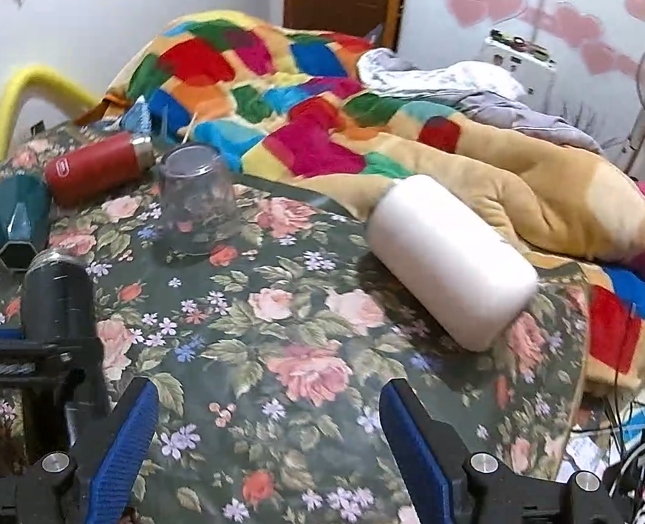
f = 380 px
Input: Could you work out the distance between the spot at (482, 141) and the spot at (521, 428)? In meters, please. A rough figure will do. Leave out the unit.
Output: 0.54
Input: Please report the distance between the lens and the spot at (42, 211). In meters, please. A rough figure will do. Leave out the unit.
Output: 0.32
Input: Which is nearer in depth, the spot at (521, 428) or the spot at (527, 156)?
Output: spot at (521, 428)
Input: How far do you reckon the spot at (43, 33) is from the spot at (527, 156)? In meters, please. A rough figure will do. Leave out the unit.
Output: 1.59
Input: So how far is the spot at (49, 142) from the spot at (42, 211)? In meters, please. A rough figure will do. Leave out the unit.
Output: 0.45
